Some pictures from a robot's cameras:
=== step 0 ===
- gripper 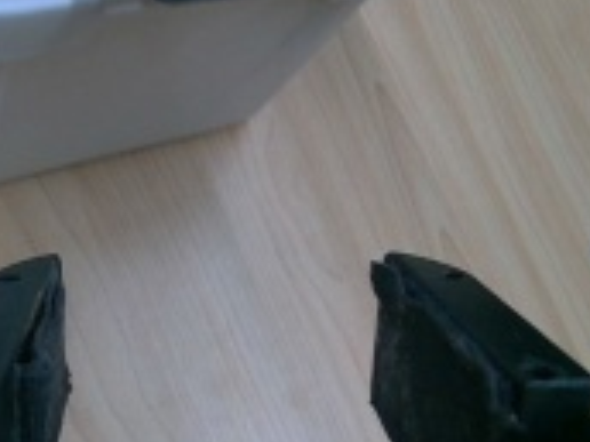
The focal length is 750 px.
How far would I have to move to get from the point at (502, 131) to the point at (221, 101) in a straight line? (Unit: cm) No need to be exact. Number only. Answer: 17
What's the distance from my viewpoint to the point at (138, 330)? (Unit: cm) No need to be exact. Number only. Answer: 28
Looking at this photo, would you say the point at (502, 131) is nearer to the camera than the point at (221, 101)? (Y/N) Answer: N
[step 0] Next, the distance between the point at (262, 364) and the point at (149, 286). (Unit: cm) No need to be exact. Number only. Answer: 5
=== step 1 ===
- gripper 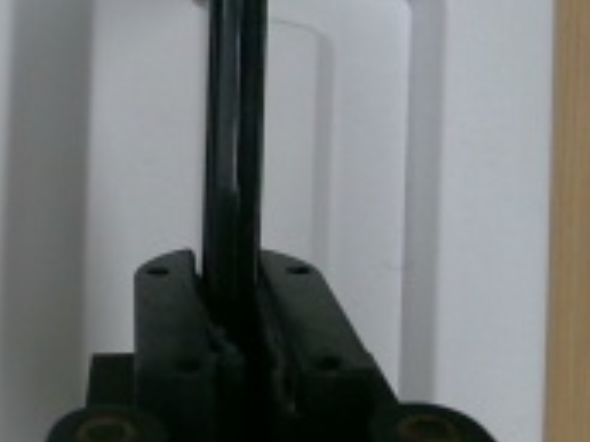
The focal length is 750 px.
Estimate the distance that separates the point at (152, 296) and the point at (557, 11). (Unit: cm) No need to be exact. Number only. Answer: 35
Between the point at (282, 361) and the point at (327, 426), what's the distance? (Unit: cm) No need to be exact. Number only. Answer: 1
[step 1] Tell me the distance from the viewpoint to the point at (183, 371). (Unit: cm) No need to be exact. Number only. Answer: 8
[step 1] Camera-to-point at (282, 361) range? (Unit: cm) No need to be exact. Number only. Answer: 9
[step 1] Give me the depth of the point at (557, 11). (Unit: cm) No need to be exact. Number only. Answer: 40
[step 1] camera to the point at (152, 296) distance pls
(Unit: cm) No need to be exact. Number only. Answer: 10
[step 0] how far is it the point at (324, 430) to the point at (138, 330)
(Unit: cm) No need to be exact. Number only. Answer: 8
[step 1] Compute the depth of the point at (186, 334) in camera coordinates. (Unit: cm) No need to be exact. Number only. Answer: 9
